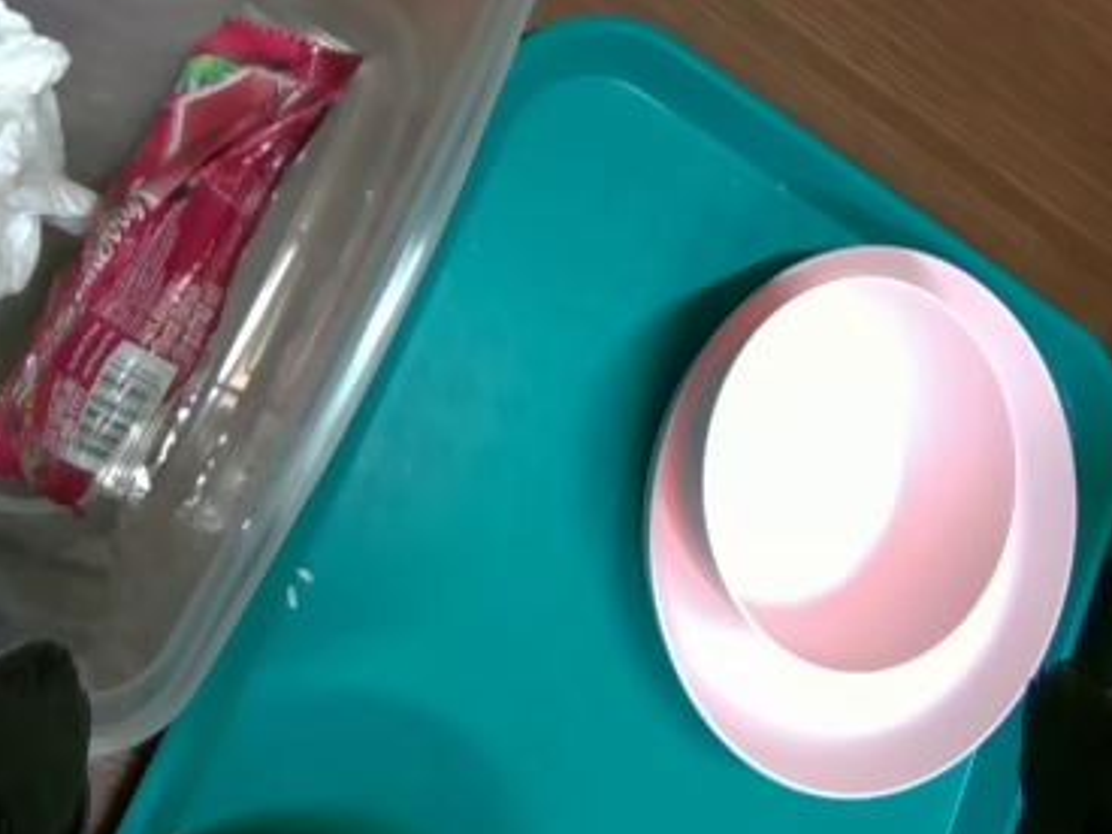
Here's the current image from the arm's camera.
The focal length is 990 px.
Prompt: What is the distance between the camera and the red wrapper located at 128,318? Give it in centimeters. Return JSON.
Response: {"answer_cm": 24.3}

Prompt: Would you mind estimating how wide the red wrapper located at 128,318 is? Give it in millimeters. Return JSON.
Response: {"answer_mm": 36}

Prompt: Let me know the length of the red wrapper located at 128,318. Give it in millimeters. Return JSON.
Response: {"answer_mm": 131}

